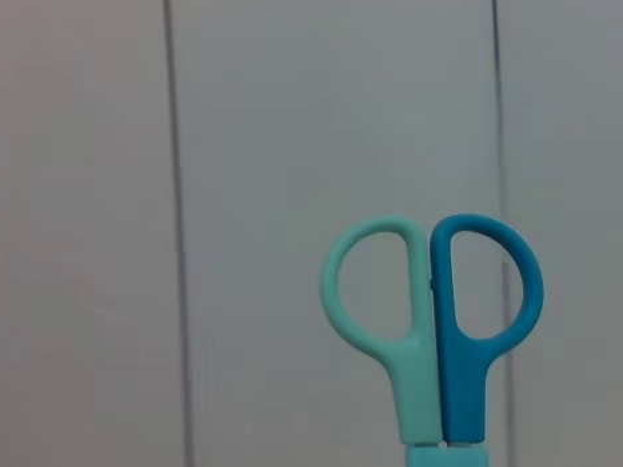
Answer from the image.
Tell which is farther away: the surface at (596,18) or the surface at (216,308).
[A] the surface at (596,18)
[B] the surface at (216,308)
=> A
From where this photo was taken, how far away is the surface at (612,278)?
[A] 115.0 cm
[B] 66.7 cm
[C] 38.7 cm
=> B
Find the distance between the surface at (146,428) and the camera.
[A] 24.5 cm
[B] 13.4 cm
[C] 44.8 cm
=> C
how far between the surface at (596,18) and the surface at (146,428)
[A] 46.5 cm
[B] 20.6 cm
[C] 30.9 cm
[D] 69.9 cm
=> A
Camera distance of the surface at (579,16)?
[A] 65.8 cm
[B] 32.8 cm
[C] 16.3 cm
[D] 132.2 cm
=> A
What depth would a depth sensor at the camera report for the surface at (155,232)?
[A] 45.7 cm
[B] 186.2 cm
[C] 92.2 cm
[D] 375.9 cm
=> A
